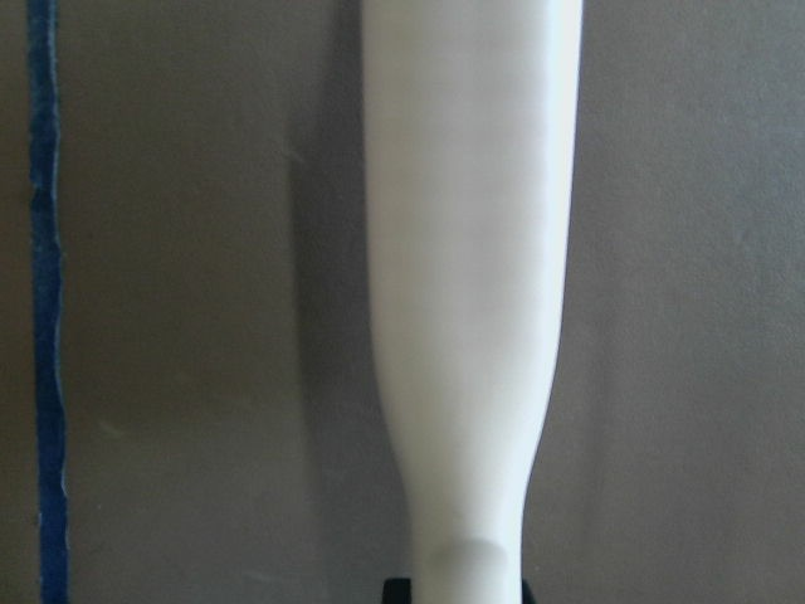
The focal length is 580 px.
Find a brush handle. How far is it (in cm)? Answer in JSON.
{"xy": [471, 78], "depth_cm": 11.6}
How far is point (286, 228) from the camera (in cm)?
18.6
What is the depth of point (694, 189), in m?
0.186
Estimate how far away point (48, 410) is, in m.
0.193
